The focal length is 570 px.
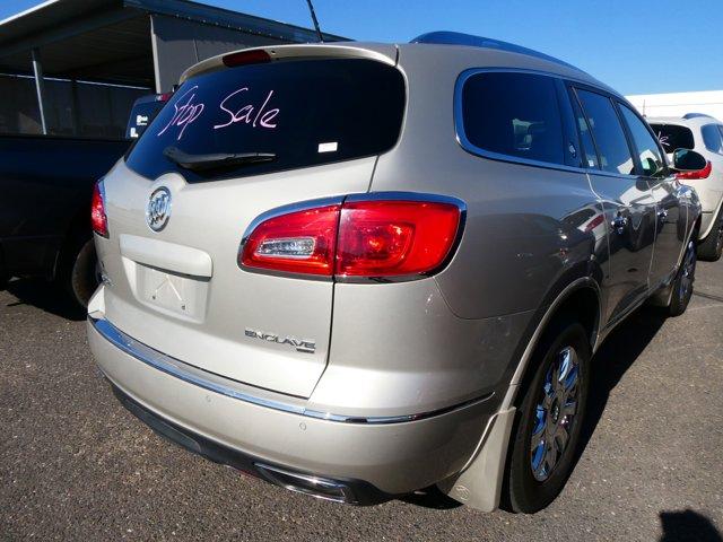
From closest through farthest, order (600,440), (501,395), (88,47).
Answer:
(501,395), (600,440), (88,47)

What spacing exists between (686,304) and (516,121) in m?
3.84

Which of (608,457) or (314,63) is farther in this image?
(608,457)

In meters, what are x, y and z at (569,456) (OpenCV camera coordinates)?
(0.91, 0.81, 2.52)

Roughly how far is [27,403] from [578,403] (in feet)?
9.25

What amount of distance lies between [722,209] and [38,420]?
24.6ft

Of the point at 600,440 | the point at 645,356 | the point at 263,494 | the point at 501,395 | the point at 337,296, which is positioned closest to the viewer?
the point at 337,296

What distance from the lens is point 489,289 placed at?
1.74m

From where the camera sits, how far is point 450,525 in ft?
7.30

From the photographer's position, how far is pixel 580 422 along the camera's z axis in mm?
2607

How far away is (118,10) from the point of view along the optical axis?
40.8 ft

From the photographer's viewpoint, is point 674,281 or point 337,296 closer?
point 337,296

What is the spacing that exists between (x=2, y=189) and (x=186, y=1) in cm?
937

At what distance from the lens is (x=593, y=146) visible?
2787 mm

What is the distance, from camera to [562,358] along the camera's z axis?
232 centimetres

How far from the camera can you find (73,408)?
3.05 metres

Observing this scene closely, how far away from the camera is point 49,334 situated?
411cm

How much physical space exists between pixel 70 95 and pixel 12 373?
2457 centimetres

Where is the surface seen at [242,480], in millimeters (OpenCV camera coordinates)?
(-514, 904, 2480)

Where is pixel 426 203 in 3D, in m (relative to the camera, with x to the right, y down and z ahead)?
(0.18, -0.19, 1.62)

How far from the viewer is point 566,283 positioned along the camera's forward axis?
213 centimetres

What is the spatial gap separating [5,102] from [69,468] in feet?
82.7

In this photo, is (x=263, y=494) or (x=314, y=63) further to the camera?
(x=263, y=494)
